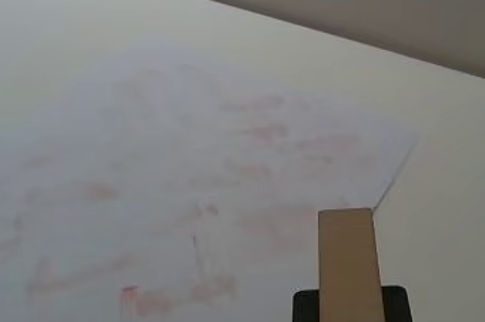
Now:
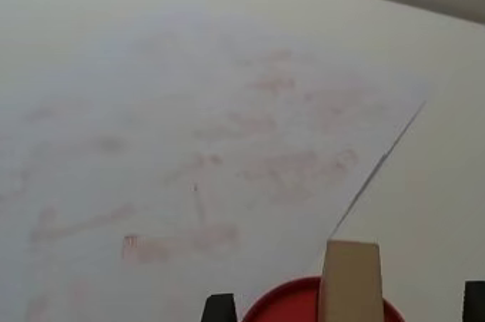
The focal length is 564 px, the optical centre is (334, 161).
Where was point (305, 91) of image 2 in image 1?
[298, 139]
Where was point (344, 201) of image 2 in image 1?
hidden
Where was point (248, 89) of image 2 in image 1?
[242, 135]
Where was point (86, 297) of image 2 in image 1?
out of view
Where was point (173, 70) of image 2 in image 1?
[167, 115]
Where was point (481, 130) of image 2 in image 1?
[467, 180]
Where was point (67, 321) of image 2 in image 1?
out of view
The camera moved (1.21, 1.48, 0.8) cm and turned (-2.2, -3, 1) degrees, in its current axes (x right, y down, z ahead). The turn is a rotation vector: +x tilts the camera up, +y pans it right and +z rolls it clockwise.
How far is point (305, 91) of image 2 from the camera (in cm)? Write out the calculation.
In image 1: (298, 139)
Lens distortion: small
Without the rotation = (298, 139) rotated by (2.2, 3, -1) degrees = (327, 118)
Shift in y = 118 − 91 = 27 px
Pixels from centre = 118 − 161 = -43 px
Depth = (focal length × move down − pixels from centre × move ahead) ÷ shift = (564 × 1.48 − (-43) × 0.8) ÷ 27 = (834.72 − (-34.4)) ÷ 27 = 869.12 ÷ 27 = 32.2 cm
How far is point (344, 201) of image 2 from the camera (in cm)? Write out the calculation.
In image 1: hidden, so can't triangulate
Estimated depth ≈ 26.8 cm
